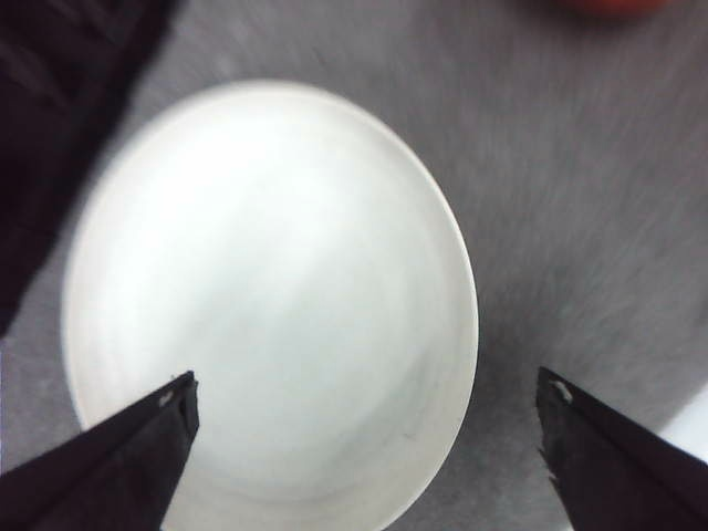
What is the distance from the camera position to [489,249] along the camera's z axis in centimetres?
20.8

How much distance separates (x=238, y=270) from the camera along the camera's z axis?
0.242 metres

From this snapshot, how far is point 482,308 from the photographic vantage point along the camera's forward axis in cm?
20.8

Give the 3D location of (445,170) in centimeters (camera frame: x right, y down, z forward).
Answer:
(3.3, -4.0, 21.5)

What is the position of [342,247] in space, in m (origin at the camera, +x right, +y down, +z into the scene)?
(-0.011, -0.008, 0.224)

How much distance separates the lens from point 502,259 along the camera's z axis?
206 millimetres

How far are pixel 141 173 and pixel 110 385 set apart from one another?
10.6 centimetres

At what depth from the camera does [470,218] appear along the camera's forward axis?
0.210 meters

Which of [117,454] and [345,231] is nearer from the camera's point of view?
[117,454]

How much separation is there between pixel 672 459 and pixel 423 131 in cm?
16.5

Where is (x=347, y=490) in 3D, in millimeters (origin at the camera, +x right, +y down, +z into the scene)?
(-9, 96, 215)

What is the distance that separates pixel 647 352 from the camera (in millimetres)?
190

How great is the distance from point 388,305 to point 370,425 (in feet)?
0.171

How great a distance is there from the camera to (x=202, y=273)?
24.8 cm

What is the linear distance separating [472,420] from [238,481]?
0.112 m

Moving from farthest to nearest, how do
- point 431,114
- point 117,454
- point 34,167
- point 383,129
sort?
1. point 34,167
2. point 431,114
3. point 383,129
4. point 117,454

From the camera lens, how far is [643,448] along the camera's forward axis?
87 millimetres

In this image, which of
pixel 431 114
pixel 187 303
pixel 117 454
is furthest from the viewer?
pixel 187 303

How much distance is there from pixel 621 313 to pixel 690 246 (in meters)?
0.035

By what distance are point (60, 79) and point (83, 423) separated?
171 mm

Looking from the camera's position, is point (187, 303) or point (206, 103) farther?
point (187, 303)

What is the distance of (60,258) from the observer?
0.289 meters

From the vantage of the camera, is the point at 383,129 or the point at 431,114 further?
the point at 431,114
